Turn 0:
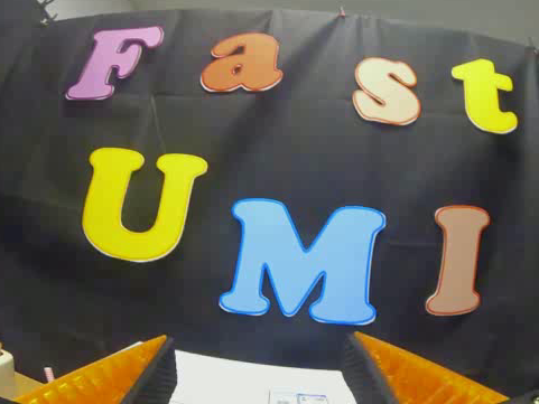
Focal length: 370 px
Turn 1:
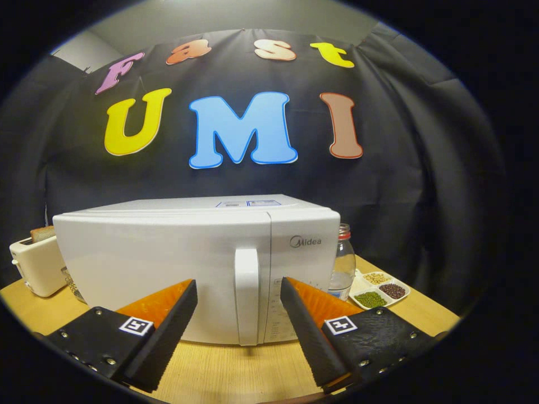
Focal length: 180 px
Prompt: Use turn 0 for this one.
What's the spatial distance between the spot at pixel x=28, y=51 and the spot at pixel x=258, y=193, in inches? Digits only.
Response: 40.4

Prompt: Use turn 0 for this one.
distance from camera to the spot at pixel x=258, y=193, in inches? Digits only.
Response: 32.7

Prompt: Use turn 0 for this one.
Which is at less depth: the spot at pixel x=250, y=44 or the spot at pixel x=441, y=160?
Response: spot at pixel x=441, y=160

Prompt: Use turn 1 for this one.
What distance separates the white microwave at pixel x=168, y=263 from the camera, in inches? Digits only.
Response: 5.6

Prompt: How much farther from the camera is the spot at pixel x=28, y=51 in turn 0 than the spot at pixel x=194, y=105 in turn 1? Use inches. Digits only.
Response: 18.7

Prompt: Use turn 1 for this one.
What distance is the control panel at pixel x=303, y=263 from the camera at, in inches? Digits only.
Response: 6.4

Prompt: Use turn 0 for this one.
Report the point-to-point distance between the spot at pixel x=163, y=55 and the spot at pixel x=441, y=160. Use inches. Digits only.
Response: 33.5

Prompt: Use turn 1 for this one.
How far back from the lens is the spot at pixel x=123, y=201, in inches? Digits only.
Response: 19.7

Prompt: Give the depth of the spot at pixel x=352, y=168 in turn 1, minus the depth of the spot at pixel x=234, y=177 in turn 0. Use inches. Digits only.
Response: -10.4

